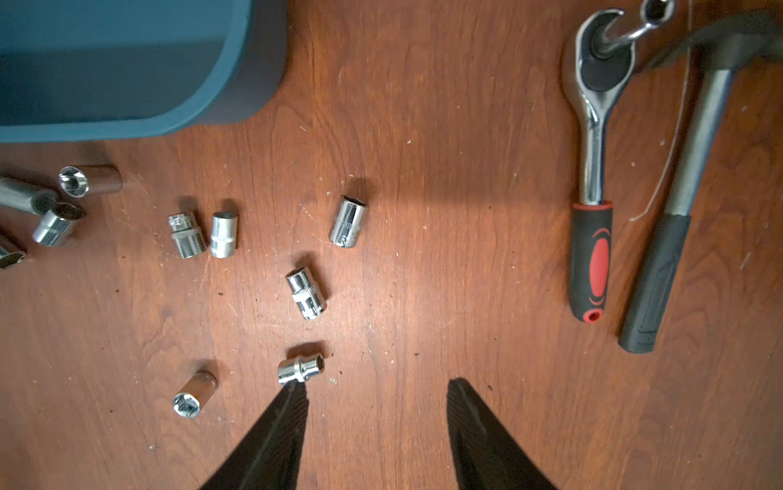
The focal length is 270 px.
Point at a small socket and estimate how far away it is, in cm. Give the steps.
Location: (302, 369)
Endpoints: (277, 372), (323, 366)
Span in the image = sqrt((323 - 277)**2 + (372 - 366)**2) = 46 px
Physical span ~ 3.2 cm
Depth = focal length * physical span / span in the image = 270 * 3.2 / 46 = 18.8 cm
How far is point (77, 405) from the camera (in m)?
0.223
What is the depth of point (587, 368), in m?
0.189
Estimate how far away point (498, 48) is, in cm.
14.3
